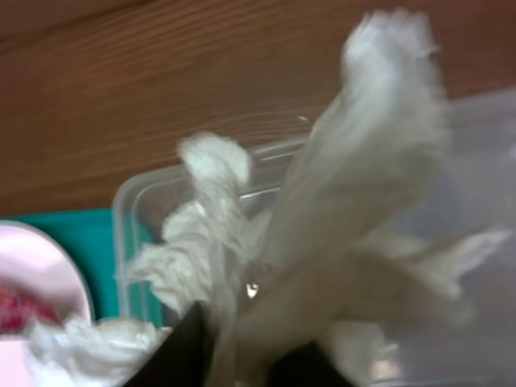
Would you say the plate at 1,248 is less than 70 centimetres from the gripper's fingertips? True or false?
true
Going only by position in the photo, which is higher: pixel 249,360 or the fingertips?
the fingertips
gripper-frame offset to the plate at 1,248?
left 22.5 centimetres, down 11.4 centimetres, forward 20.3 centimetres
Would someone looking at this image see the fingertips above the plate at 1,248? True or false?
false
